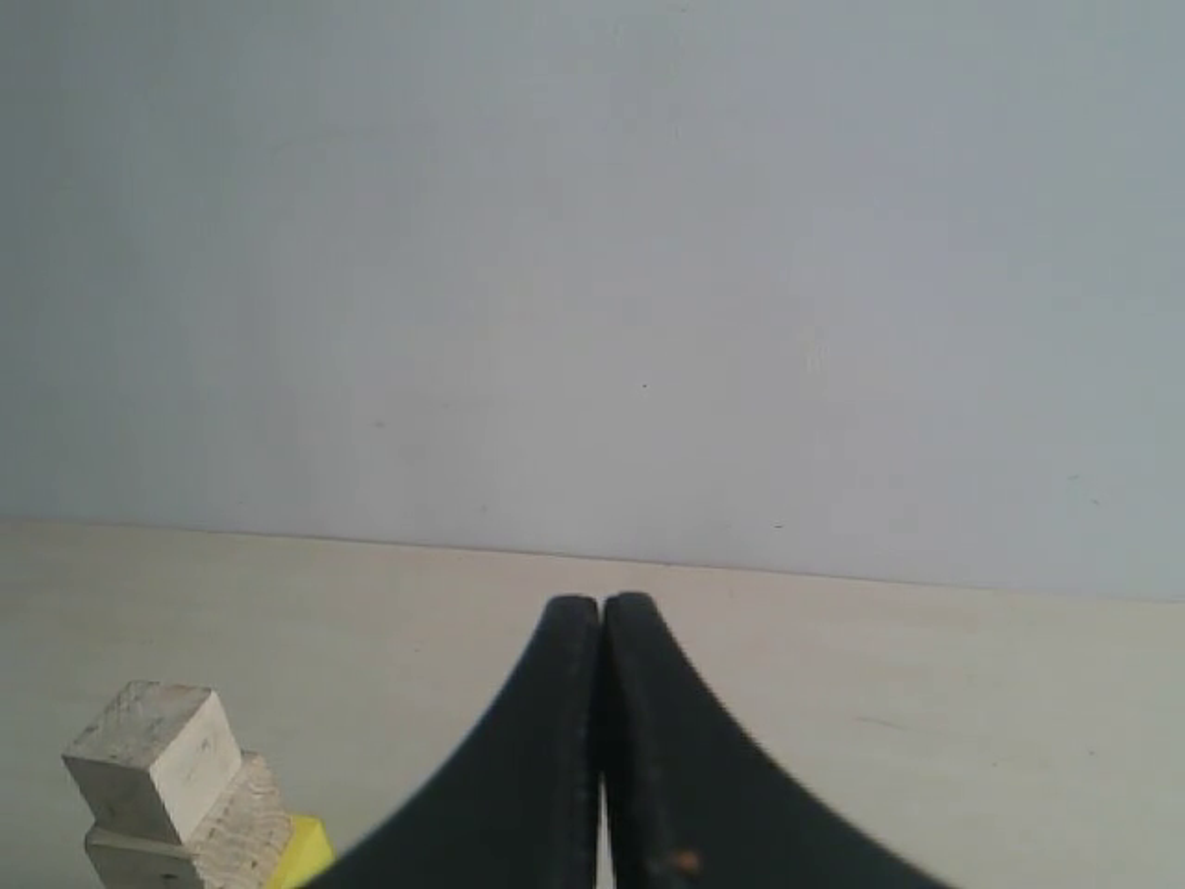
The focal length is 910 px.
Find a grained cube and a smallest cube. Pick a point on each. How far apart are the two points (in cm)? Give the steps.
Grained cube: at (219, 841), depth ≈ 35.7 cm
Smallest cube: at (158, 756), depth ≈ 33.0 cm
Gap in the image plane ≈ 4.5 cm
Depth gap = 35.7 − 33.0 = 2.7 cm
Total distance = √(gap in the image plane² + depth gap²) = √(4.5² + 2.7²) = 5.2 cm
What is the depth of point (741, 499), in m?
0.687
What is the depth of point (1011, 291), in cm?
55.6
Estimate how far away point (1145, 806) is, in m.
0.497
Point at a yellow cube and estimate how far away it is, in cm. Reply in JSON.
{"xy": [306, 852], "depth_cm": 40.5}
